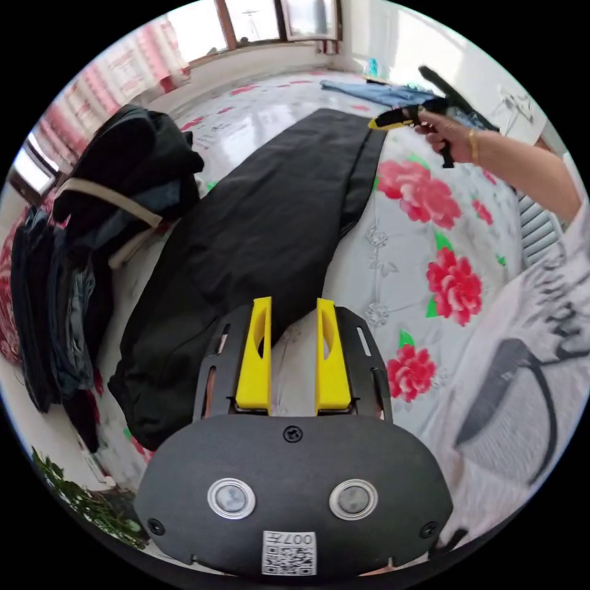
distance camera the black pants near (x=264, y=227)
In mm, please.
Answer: 259mm
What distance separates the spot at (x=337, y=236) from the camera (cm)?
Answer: 24.9cm
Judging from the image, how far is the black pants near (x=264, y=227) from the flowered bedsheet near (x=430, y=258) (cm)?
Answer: 27.6cm
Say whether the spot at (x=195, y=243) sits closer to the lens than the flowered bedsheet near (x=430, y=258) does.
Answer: no
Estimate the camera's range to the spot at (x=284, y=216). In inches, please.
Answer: 10.3in
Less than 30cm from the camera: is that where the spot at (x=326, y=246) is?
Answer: yes
